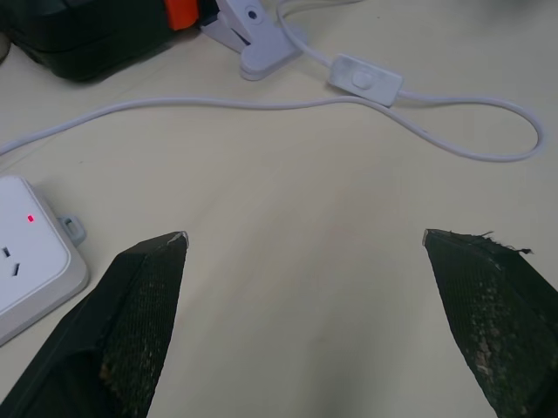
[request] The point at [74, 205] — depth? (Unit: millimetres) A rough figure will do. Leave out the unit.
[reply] 221
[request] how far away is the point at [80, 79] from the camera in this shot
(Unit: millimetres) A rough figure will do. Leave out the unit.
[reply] 288
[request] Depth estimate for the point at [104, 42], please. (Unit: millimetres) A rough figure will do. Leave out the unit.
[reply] 282
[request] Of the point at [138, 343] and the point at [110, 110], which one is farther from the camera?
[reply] point at [110, 110]
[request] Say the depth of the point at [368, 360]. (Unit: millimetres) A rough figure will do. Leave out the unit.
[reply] 167
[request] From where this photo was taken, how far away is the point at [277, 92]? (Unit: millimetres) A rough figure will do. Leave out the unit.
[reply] 282
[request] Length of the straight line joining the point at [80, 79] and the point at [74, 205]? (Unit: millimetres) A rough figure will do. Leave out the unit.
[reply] 133
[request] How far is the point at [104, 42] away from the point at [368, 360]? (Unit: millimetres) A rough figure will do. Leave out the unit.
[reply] 308
